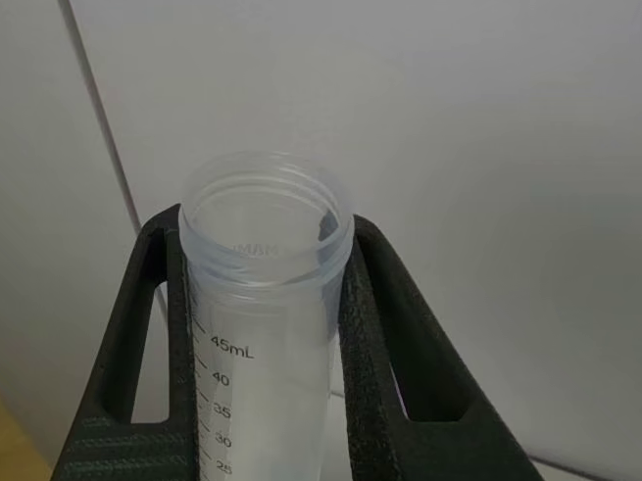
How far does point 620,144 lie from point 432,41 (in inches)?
3.19

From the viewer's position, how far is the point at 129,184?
397 mm

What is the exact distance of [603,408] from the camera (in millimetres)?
378

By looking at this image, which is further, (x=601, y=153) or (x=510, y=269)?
(x=510, y=269)

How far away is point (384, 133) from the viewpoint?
298mm

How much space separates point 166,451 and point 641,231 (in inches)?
10.33

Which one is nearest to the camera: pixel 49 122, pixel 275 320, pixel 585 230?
pixel 275 320

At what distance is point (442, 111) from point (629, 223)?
9.0cm

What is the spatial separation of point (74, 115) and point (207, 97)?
0.104 meters

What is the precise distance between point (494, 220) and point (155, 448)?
0.849ft

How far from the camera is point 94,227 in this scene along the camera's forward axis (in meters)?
0.456

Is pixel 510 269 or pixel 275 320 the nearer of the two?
pixel 275 320

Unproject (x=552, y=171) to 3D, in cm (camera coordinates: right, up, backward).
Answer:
(9.3, 2.8, -28.1)

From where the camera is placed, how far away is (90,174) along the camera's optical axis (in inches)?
16.08

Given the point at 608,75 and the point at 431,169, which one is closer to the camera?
the point at 608,75

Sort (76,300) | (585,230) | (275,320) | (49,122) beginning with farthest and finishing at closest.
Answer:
(76,300) > (49,122) > (585,230) > (275,320)

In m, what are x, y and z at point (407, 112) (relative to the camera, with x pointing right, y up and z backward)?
(0.036, 0.056, -0.285)

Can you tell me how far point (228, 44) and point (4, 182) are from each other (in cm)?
26.8

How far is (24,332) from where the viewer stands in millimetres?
690

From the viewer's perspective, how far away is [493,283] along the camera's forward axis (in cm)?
34.0

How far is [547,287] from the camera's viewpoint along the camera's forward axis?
328mm

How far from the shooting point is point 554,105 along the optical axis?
0.261 metres

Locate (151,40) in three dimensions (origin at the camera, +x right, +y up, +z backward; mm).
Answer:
(-84, 100, -306)
